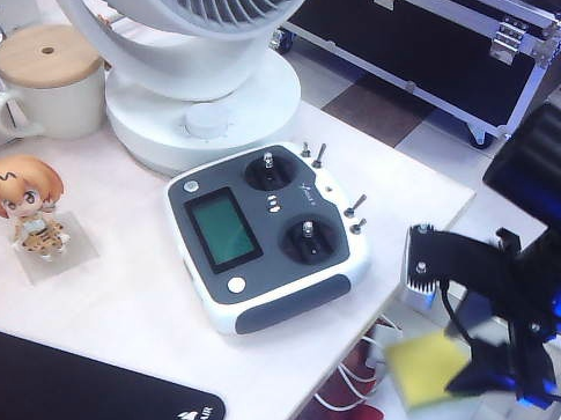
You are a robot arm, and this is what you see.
Input: Would a person carrying the white-and-navy controller over to the small orange-haired figurine have to move it toward the right or the left side of the photo?
Output: Left
Input: Relative to the photo, should the white-and-navy controller be pushed down or up so it arrives at the mug?
Output: Up
Input: relative to the small orange-haired figurine, is the mug down or up in the photo
Output: Up
Input: Seen from the wrist camera, is moving the white-and-navy controller toward the mug a move to the right or to the left?
Output: Left
Input: In terms of width, is the white-and-navy controller larger than 30 cm?
Output: No
